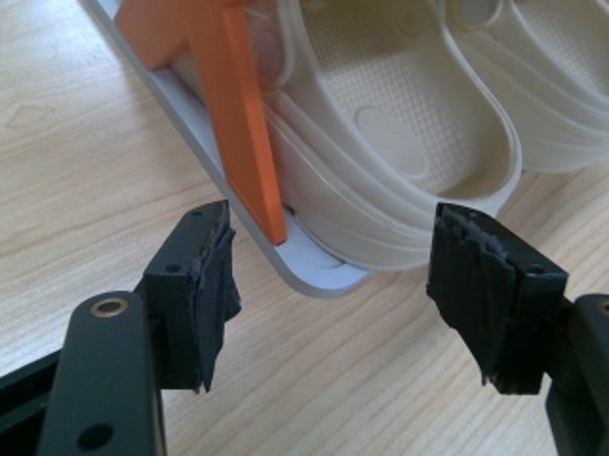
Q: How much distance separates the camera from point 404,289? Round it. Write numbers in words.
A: Nineteen centimetres
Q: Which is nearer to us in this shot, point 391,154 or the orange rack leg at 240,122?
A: The orange rack leg at 240,122
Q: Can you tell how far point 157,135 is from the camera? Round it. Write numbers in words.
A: Twenty centimetres
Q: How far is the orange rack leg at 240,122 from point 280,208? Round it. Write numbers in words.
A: Four centimetres
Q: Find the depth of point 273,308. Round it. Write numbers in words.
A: Seventeen centimetres
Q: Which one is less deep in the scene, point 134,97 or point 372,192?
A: Point 372,192
